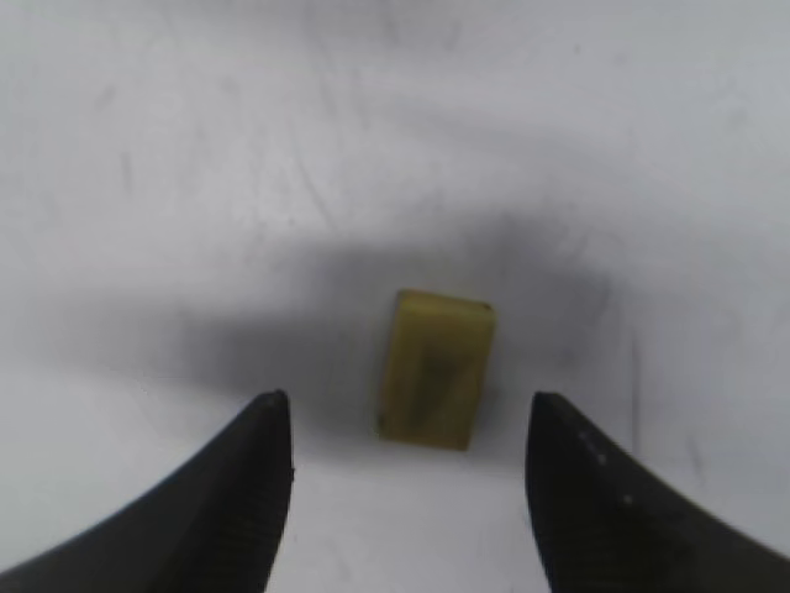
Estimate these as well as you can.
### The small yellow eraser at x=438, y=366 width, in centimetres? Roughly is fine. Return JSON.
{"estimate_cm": 2}

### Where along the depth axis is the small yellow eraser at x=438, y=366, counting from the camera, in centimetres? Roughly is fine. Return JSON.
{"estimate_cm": 13}

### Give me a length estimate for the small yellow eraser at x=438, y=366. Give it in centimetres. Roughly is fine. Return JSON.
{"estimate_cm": 3}

